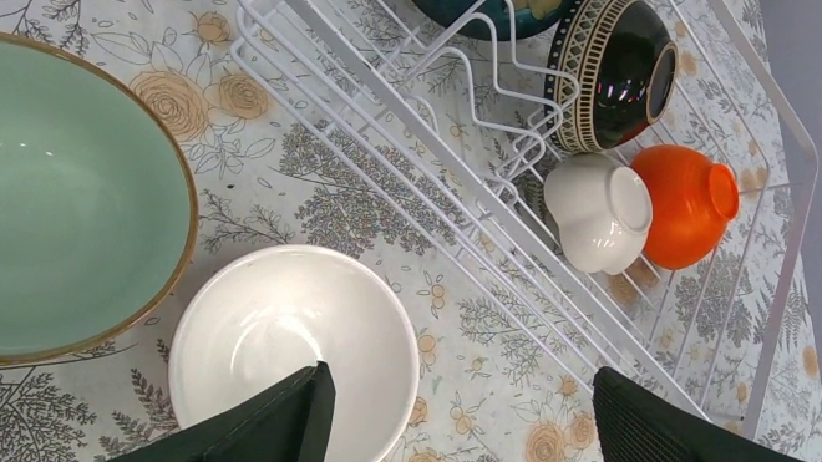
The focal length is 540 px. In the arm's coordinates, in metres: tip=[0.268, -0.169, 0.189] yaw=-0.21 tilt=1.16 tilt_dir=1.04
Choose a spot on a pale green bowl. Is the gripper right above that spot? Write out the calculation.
Pale green bowl: pixel (36, 199)
Where the gripper would land: (272, 386)
Gap right in the image ~ -0.112 m
Gap up in the image ~ 0.081 m
Image right, in the arm's axes = (cos(yaw), sin(yaw)) = (cos(-0.21), sin(-0.21)) = (0.978, -0.208)
Image up, in the arm's axes = (-sin(yaw), cos(yaw)) = (0.208, 0.978)
Move = gap right * image right + gap up * image up = -0.112 * (0.978, -0.208) + 0.081 * (0.208, 0.978) = (-0.093, 0.103) m
Goal = tip + move = (0.268, -0.169) + (-0.093, 0.103) = (0.175, -0.066) m
Distance to move = sqrt((-0.093)**2 + 0.103**2) = 0.139 m
Lined up (within 0.02 m)? 0.139 >= 0.02, so no
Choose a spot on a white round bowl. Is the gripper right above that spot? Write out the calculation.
White round bowl: pixel (273, 336)
Where the gripper would land: (272, 386)
Gap right in the image ~ -0.003 m
Gap up in the image ~ 0.026 m
Image right, in the arm's axes = (cos(yaw), sin(yaw)) = (cos(-0.21), sin(-0.21)) = (0.978, -0.208)
Image up, in the arm's axes = (-sin(yaw), cos(yaw)) = (0.208, 0.978)
Move = gap right * image right + gap up * image up = -0.003 * (0.978, -0.208) + 0.026 * (0.208, 0.978) = (0.002, 0.026) m
Goal = tip + move = (0.268, -0.169) + (0.002, 0.026) = (0.270, -0.143) m
Distance to move = sqrt(0.002**2 + 0.026**2) = 0.026 m
Lined up (within 0.02 m)? 0.026 >= 0.02, so no
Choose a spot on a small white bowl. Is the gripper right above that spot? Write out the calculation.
Small white bowl: pixel (597, 212)
Where the gripper would land: (272, 386)
Gap right in the image ~ 0.198 m
Gap up in the image ~ 0.122 m
Image right, in the arm's axes = (cos(yaw), sin(yaw)) = (cos(-0.21), sin(-0.21)) = (0.978, -0.208)
Image up, in the arm's axes = (-sin(yaw), cos(yaw)) = (0.208, 0.978)
Move = gap right * image right + gap up * image up = 0.198 * (0.978, -0.208) + 0.122 * (0.208, 0.978) = (0.219, 0.078) m
Goal = tip + move = (0.268, -0.169) + (0.219, 0.078) = (0.487, -0.091) m
Distance to move = sqrt(0.219**2 + 0.078**2) = 0.232 m
Lined up (within 0.02 m)? 0.232 >= 0.02, so no
